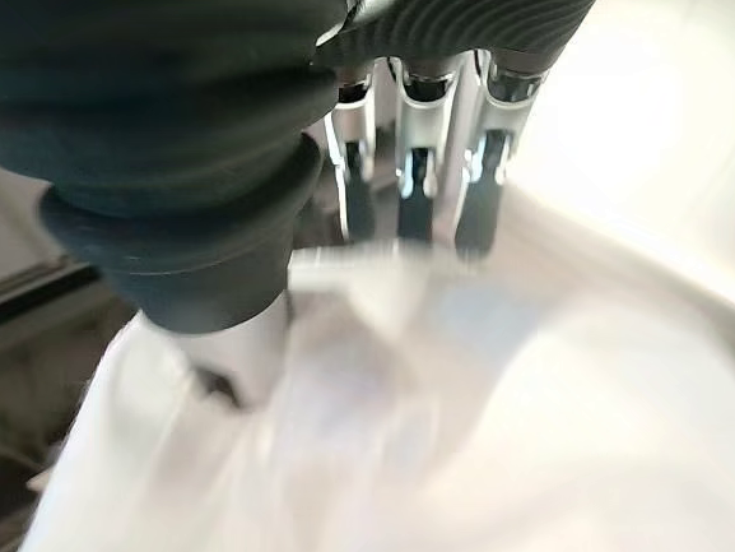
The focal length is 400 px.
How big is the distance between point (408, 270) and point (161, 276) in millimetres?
91

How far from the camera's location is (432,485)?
0.283 feet

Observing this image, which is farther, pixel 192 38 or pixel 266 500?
pixel 266 500

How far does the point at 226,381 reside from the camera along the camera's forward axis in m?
0.08

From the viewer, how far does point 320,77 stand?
0.07 meters

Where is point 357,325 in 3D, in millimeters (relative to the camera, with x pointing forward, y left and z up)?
(101, 3, -13)

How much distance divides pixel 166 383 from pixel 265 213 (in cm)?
6.3

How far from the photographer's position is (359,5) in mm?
62

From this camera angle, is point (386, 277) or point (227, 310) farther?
point (386, 277)

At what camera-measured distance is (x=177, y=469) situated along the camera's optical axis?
9.0cm

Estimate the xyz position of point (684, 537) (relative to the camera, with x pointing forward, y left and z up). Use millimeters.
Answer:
(112, -88, -73)

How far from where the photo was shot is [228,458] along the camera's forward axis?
8.8cm

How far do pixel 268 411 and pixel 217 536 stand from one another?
0.03m

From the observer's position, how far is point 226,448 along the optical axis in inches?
3.52

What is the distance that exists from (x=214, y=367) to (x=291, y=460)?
0.087ft

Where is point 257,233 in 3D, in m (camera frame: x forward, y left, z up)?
(0.067, 0.019, 0.007)

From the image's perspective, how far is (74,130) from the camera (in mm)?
49

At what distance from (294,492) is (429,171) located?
0.388 feet

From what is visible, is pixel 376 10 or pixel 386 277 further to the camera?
pixel 386 277

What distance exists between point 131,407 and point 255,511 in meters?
0.04

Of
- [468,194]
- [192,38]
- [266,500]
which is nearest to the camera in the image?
[192,38]

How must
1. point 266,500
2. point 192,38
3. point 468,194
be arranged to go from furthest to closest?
point 468,194
point 266,500
point 192,38

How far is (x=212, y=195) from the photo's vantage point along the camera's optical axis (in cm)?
5.5
